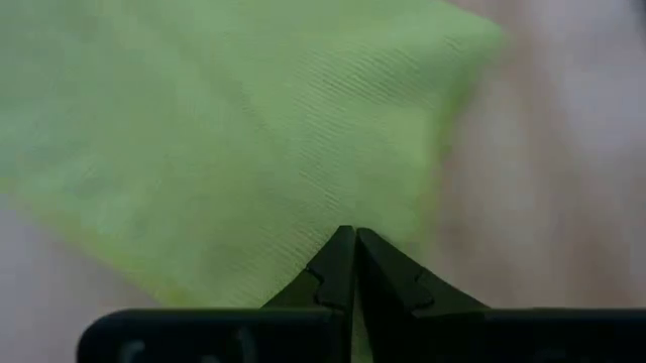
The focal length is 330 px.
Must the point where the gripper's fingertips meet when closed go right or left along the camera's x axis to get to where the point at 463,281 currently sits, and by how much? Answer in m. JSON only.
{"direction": "right", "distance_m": 0.040}

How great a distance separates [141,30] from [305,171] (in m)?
0.082

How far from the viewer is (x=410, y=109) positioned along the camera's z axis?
0.128 m

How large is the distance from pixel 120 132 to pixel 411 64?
0.110 m

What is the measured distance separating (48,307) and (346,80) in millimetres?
122

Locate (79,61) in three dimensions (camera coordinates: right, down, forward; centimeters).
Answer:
(-8.8, -4.4, 11.5)

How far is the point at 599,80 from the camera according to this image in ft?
0.520

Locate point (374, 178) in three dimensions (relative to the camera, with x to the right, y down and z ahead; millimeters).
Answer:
(18, -2, 119)

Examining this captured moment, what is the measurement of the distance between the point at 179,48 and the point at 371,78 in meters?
0.074

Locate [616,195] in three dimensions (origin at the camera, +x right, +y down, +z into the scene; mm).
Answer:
(127, 4, 141)

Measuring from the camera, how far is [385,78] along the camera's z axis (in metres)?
0.127

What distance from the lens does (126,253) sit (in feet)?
0.334

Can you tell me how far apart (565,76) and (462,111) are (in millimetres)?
63

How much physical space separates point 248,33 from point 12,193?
3.80 inches

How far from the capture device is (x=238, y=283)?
0.342 ft

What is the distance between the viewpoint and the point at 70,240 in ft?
0.332

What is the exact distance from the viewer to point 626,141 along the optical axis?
0.493 feet

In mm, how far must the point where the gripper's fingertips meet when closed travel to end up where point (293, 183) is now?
30

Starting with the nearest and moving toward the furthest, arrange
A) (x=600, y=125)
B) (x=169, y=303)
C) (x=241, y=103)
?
(x=169, y=303) < (x=241, y=103) < (x=600, y=125)

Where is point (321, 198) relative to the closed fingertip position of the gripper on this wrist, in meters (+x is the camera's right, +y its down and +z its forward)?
(-0.012, -0.014, 0.005)

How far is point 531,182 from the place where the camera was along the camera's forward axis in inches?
5.35

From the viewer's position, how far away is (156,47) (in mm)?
122

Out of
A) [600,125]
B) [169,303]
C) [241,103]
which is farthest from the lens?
[600,125]

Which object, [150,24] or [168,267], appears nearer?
[168,267]

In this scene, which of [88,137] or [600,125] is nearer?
[88,137]

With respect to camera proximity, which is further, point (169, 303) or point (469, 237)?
point (469, 237)

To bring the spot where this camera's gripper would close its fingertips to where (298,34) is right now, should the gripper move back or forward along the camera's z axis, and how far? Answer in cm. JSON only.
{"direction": "forward", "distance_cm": 2.1}
